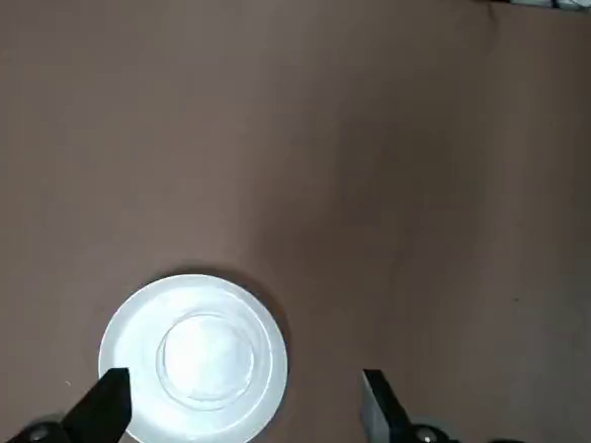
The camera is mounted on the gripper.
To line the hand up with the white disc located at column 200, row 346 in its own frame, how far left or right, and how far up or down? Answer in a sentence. It's 64mm to the left and 77mm down in the gripper's frame.
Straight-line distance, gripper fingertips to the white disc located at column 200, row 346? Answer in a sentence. Distance from the claw tips to the white disc located at column 200, row 346 is estimated at 248mm.
